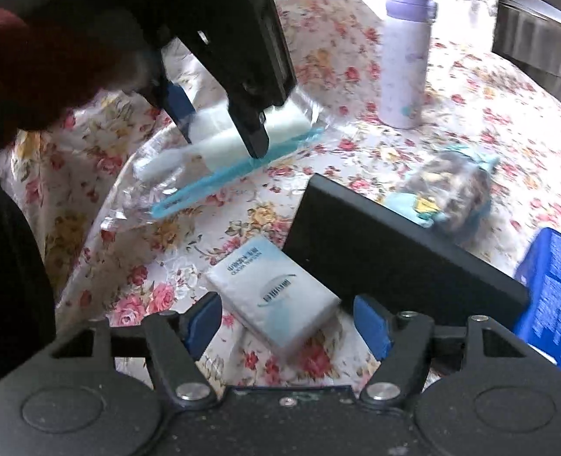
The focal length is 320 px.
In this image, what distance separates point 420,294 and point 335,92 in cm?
30.3

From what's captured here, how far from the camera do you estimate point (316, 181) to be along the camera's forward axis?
0.216m

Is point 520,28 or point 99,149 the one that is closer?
point 99,149

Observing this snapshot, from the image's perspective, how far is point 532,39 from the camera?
1.759 ft

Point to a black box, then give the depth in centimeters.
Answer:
(391, 255), 18.6 centimeters

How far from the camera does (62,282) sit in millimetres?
211

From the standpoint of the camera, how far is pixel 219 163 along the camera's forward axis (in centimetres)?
19.4

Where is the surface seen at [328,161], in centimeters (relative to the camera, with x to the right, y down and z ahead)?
(5.1, -7.0, 33.7)

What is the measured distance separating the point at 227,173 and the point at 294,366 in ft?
0.416

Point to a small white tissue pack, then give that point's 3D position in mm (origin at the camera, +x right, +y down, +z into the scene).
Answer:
(278, 302), at (-2, 44, 188)

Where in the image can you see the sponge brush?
[230, 137]

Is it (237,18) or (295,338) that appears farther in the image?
(295,338)

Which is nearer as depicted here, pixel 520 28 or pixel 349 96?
pixel 349 96

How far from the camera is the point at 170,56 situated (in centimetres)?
24.0

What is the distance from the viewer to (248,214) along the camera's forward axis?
287mm

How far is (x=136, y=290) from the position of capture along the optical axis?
0.234m

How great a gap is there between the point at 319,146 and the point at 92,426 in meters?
0.350

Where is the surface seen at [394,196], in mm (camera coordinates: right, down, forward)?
(82, -23, 224)

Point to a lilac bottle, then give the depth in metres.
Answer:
(406, 64), 0.326 metres

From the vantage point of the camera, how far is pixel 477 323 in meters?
0.077

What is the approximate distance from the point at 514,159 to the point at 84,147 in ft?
1.504
